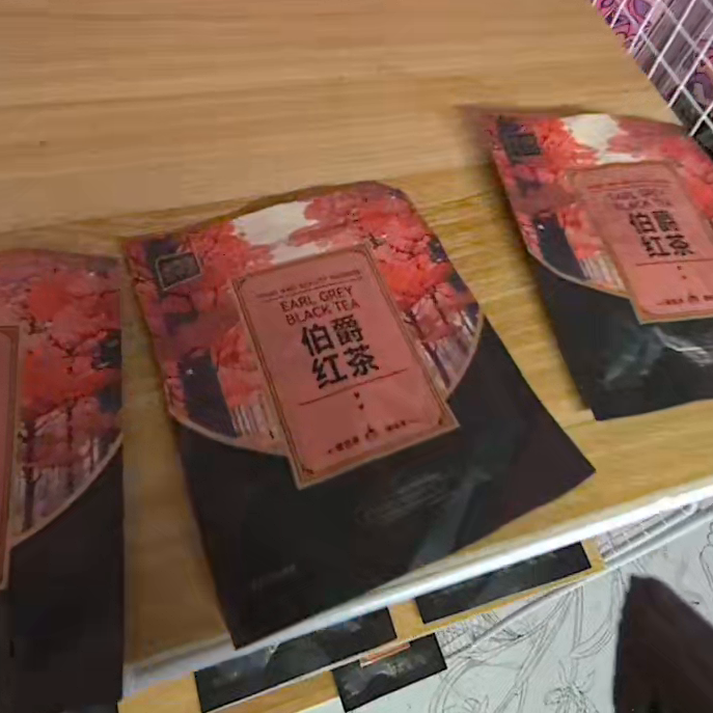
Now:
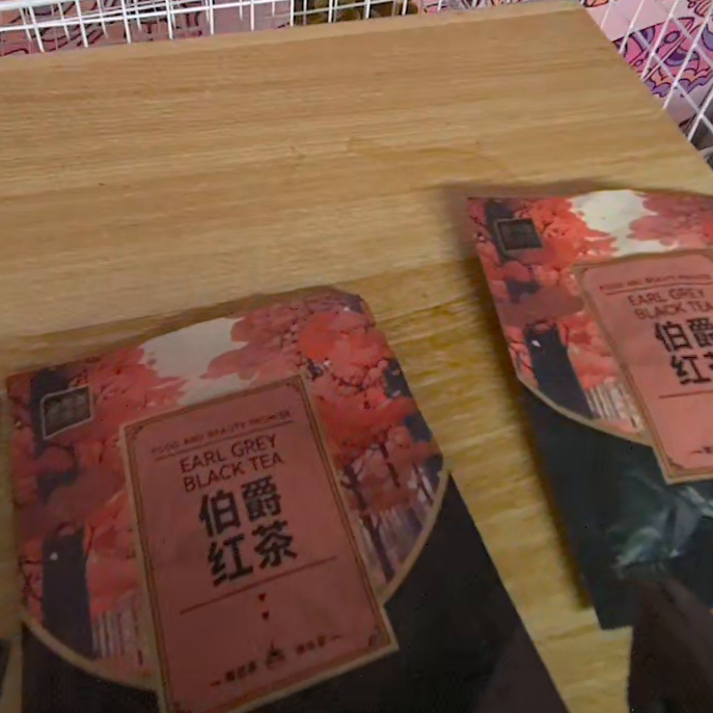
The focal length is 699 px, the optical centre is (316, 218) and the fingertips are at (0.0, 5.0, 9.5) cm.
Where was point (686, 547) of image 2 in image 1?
[653, 368]
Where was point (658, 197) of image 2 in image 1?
[628, 121]
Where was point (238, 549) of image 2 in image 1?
[334, 364]
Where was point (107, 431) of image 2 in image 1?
[216, 283]
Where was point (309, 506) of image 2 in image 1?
[384, 336]
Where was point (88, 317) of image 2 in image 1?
[183, 198]
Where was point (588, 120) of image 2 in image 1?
[572, 59]
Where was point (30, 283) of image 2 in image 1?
[129, 171]
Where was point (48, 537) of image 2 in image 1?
[181, 358]
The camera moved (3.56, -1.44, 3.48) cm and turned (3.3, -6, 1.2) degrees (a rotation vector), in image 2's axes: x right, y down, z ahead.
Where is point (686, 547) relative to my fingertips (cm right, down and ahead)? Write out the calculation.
In image 1: (653, 368)
Lens distortion: small
Corrected for the turn = (653, 368) rotated by (-3.3, 6, -1.2) degrees = (758, 413)
Disparity in y = 413 - 547 = -134 px
Pixels from centre = 413 - 218 = 195 px
Depth = (focal length × move down - pixels from centre × move ahead) / disparity = (699 × (-1.44) - 195 × 3.48) / (-134) = (-1006.56 - 678.6) / (-134) = -1685.16 / (-134) = 12.6 cm
Right of the camera ≈ 6.7 cm
Down from the camera ≈ 5.6 cm
Offset = (right, down, depth) - fingertips = (6.7, 5.6, 12.6) - (0.0, 5.0, 9.5) = (6.7, 0.6, 3.1) cm
If I closed now, would that point be between the fingertips? no
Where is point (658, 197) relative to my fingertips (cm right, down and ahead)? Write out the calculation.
In image 1: (628, 121)
Lens distortion: small
Corrected for the turn = (628, 121) rotated by (-3.3, 6, -1.2) degrees = (716, 150)
Disparity in x = 716 - 658 = 58 px
Pixels from centre = 716 - 316 = 400 px
Depth = (focal length × move right - pixels from centre × move ahead) / disparity = (699 × 3.56 - 400 × 3.48) / 58 = (2488.44 - 1392) / 58 = 1096.44 / 58 = 18.9 cm
Right of the camera = (x - centre x) × depth / focal length = (658 - 316) × 18.9 / 699 = 9.2 cm
Down from the camera = (y - centre y) × depth / focal length = (197 - 218) × 18.9 / 699 = -0.6 cm
Offset = (right, down, depth) - fingertips = (9.2, -0.6, 18.9) - (0.0, 5.0, 9.5) = (9.2, -5.6, 9.4) cm
If I closed now, would that point be between the fingertips? no
